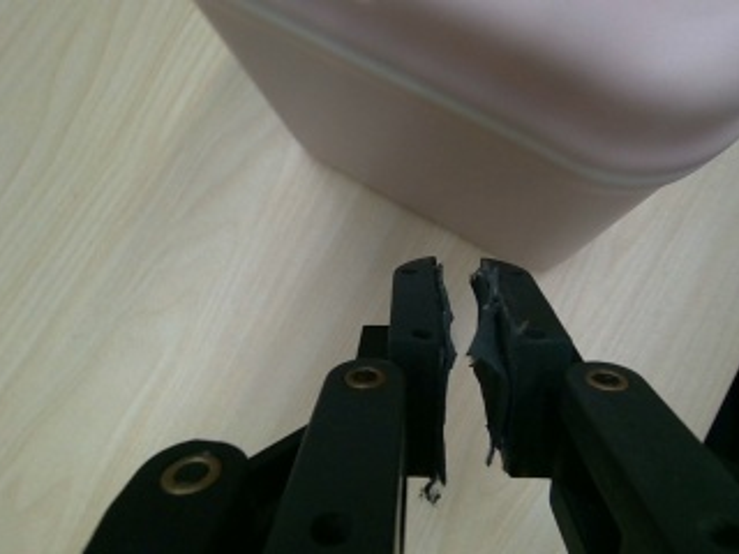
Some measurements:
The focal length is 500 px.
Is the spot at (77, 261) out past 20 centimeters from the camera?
Yes.
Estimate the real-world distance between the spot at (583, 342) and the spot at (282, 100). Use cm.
Around 16.1 centimeters.
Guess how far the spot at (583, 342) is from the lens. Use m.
Around 0.217 meters.
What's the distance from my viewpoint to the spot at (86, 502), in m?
Around 0.239 meters.
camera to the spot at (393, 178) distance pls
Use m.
Around 0.200 meters.
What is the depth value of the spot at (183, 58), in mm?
Around 274 millimeters.
